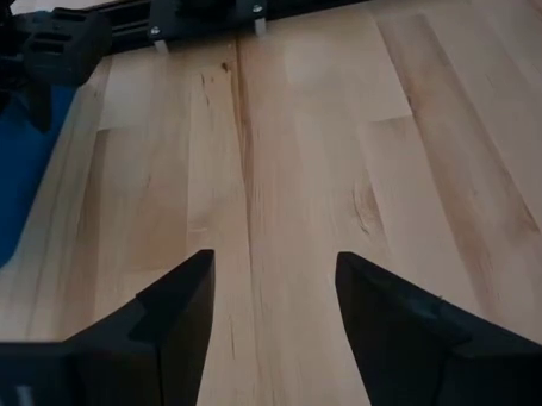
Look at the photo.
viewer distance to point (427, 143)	0.300 meters
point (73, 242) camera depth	0.294 meters
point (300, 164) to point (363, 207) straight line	0.061 meters
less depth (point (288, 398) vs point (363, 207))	Point (288, 398)
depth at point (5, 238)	0.288 meters
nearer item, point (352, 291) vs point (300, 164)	Point (352, 291)
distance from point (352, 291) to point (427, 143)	0.236 meters
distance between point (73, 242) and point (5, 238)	0.053 meters
